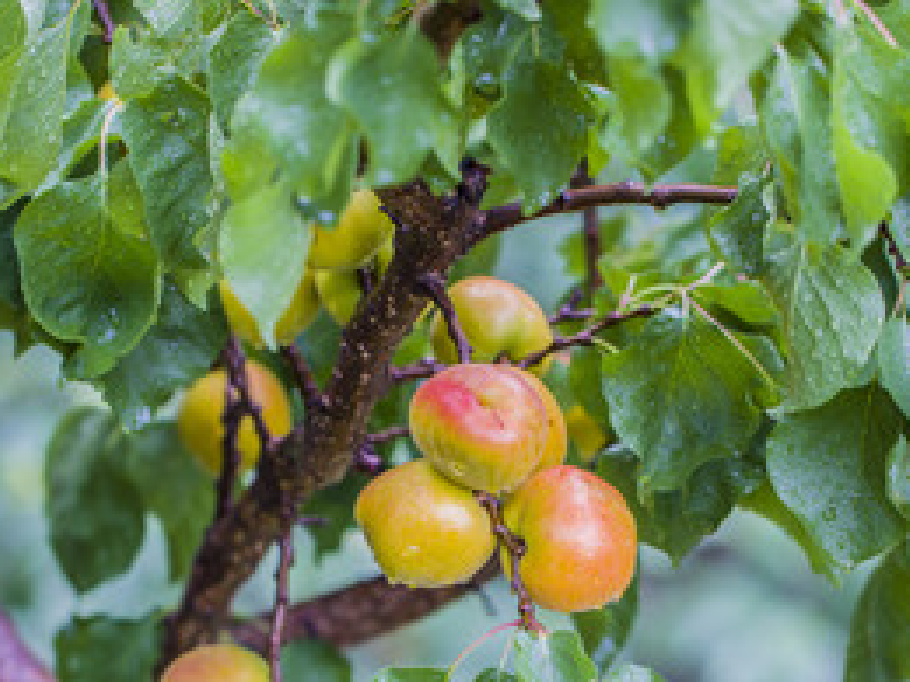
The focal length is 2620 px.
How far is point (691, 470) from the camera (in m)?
0.819
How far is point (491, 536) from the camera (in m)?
0.800
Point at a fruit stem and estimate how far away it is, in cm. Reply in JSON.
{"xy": [281, 613], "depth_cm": 88.9}
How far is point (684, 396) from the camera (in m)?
0.813
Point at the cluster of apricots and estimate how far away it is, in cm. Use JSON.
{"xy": [498, 466], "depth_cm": 78.1}
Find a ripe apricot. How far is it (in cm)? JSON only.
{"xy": [572, 540], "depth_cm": 77.9}
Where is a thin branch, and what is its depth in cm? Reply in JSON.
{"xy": [610, 201], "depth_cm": 83.4}
